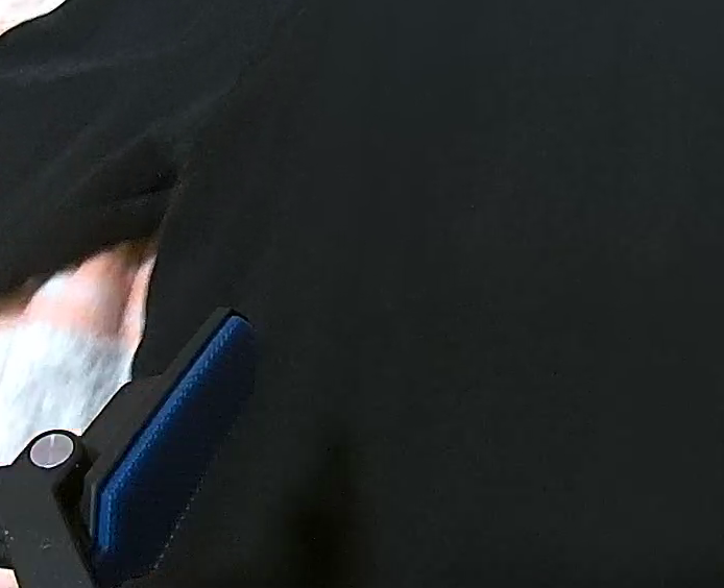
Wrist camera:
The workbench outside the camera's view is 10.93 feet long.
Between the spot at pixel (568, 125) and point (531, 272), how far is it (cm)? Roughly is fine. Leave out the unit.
5
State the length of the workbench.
10.93 feet
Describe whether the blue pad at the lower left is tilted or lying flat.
The blue pad is tilted at an angle.
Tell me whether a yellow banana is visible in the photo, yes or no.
No, there isn't one.
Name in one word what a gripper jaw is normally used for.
Gripping
